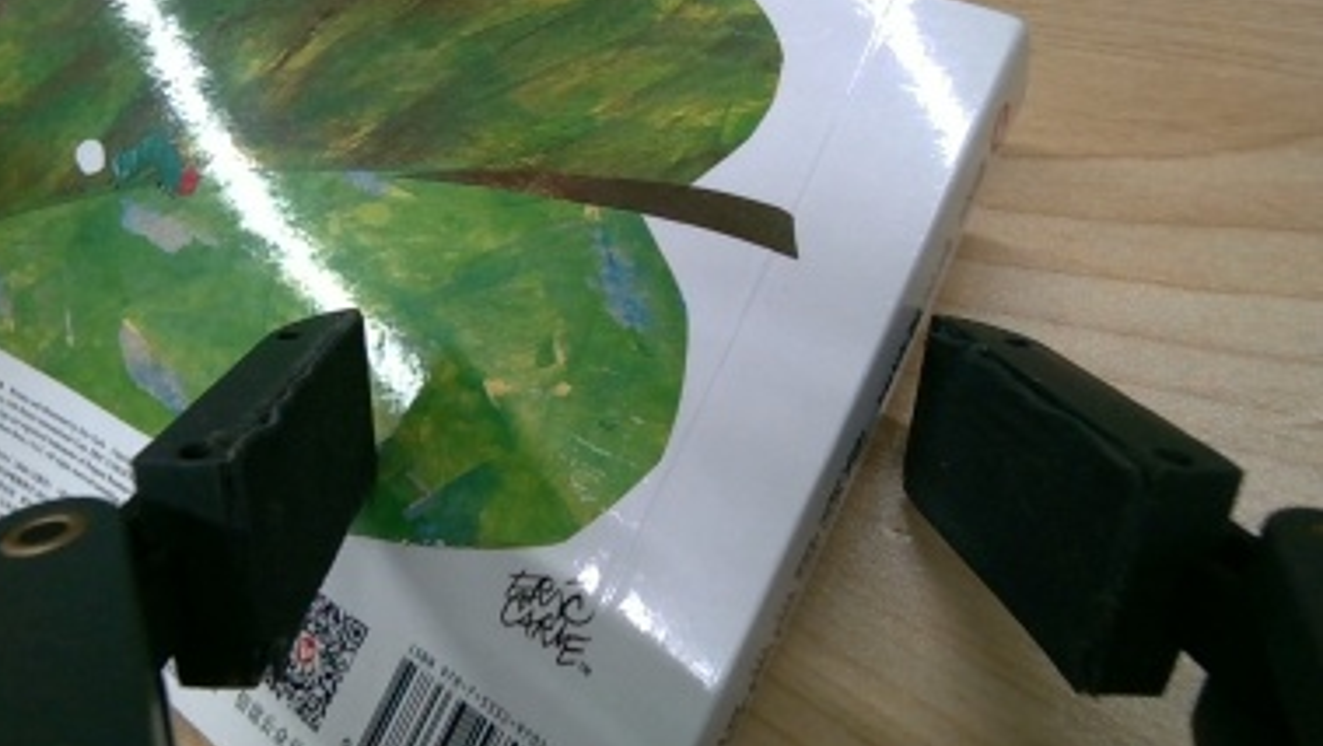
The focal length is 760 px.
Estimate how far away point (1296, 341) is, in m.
0.098
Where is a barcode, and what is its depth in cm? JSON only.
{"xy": [428, 723], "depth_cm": 8.0}
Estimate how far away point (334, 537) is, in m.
0.078
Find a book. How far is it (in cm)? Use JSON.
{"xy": [600, 141], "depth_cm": 9.6}
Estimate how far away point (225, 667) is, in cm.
6.4
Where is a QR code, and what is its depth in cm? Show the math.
Position in the image: (330, 639)
Edges: (290, 705), (347, 613)
Apparent size = sqrt((347 - 290)^2 + (705 - 613)^2) = 108 px
Actual size ≈ 1.2 cm
Depth = focal length * actual size / apparent size = 760 * 1.2 / 108 = 8.4 cm
